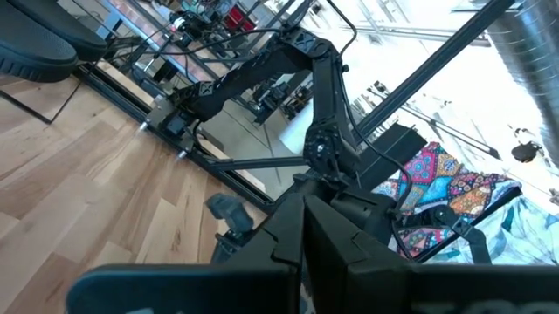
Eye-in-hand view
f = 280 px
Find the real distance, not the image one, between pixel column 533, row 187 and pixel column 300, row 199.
434.5cm.
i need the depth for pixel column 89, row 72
64.3cm.
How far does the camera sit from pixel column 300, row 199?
9.8cm.
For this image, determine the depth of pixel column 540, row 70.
235.7cm.
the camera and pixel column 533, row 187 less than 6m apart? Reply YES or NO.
YES.
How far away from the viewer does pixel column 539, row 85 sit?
245.6cm.
